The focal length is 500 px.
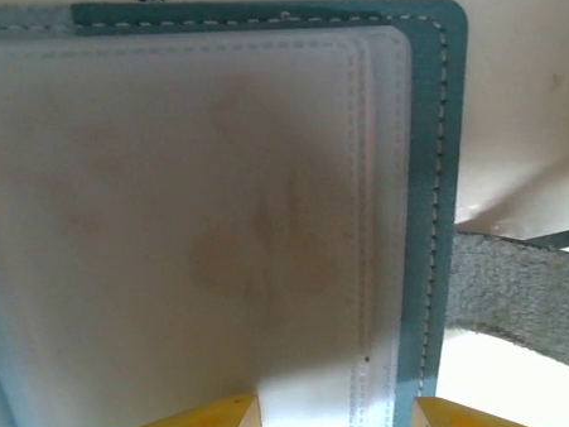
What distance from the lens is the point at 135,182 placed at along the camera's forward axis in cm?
7.8

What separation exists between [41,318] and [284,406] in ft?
0.151

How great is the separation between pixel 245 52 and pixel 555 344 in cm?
7.7

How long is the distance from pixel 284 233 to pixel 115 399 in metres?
0.044

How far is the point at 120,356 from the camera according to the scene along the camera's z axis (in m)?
0.087

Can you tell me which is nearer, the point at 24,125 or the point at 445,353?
the point at 24,125

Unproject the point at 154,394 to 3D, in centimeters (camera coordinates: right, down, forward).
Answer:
(-2.3, 3.3, 9.1)

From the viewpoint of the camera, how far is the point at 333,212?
0.082 metres

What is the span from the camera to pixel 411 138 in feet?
0.266

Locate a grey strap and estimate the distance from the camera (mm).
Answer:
[558,311], 89 mm

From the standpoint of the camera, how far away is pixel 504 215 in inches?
3.69

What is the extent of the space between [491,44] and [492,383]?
2.92 inches

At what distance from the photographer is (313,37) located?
74 mm

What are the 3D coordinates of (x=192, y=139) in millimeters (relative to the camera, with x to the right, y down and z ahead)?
(-14, -11, 76)

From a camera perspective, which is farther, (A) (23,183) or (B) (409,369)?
(B) (409,369)

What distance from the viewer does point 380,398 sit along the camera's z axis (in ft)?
0.324

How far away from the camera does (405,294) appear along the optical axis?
91mm

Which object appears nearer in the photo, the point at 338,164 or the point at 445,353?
the point at 338,164
